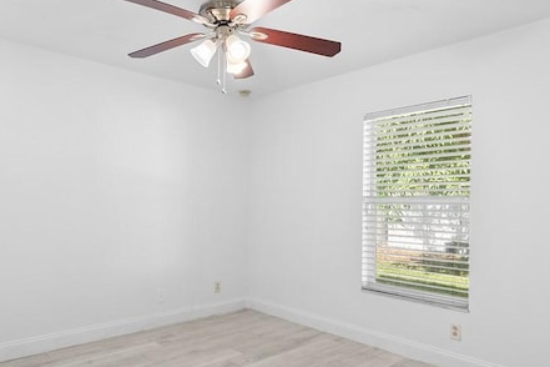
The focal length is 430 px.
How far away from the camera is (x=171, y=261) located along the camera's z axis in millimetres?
4073

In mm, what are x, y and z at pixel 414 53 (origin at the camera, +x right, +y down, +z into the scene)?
(1075, -1004, 3443)

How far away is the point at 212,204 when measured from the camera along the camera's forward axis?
4.46 meters

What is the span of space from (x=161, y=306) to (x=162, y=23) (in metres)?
2.51

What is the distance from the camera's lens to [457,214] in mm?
3231

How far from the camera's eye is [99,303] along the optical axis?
3.55 meters

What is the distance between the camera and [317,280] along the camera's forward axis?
4072mm

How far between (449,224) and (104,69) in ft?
10.0

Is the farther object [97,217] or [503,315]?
[97,217]

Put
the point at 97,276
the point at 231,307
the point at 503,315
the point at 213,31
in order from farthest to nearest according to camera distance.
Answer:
the point at 231,307 → the point at 97,276 → the point at 503,315 → the point at 213,31

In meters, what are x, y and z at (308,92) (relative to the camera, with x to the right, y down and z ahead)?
(0.32, -0.88, 4.26)

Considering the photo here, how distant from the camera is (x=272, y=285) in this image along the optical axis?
4493mm

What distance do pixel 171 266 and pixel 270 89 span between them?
2.03 m

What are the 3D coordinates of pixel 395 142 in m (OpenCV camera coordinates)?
(0.99, -0.33, 3.60)

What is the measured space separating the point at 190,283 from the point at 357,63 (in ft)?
8.45

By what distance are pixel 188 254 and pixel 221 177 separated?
2.88 ft

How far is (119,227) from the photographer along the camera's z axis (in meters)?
3.71

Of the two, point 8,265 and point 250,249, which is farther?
point 250,249

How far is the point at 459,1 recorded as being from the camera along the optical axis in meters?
2.60

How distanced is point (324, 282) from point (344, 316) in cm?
35

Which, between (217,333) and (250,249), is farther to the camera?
(250,249)

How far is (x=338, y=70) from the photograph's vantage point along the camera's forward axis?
3852mm

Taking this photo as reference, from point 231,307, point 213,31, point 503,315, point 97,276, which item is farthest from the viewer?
point 231,307
